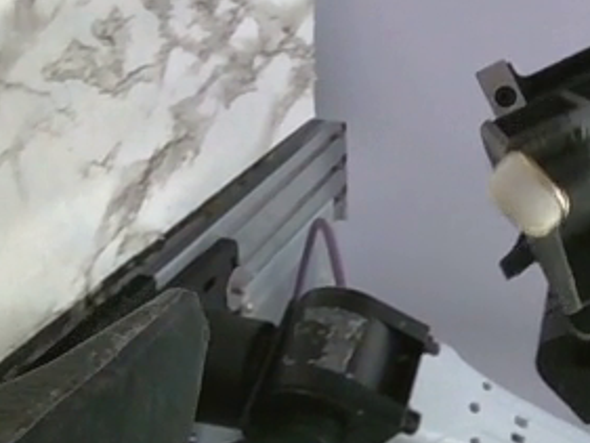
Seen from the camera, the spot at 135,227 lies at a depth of 50.6 centimeters.
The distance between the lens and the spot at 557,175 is 15.3 centimeters.
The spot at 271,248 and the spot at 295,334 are 21.3 centimeters apart.
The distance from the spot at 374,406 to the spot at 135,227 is 16.1 centimeters.
